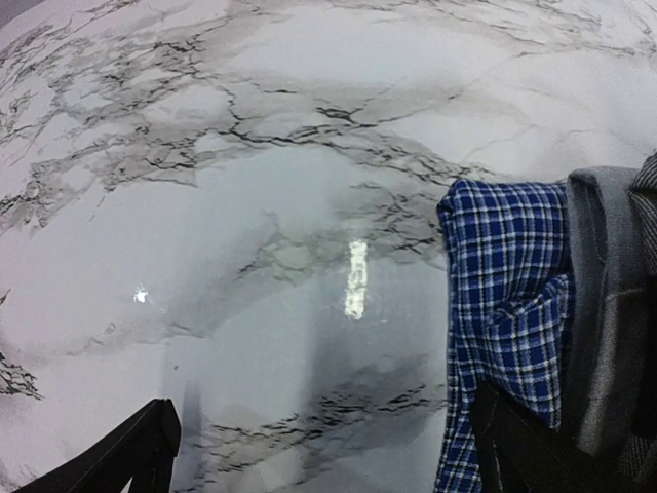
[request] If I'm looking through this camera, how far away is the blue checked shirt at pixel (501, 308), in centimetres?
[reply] 8.3
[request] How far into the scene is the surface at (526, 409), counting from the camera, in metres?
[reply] 0.071
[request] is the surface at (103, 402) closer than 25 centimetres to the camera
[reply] Yes.
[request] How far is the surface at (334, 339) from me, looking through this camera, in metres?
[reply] 0.110
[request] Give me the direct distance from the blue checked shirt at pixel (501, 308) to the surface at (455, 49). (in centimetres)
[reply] 12.0
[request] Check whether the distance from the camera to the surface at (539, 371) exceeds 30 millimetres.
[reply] Yes.
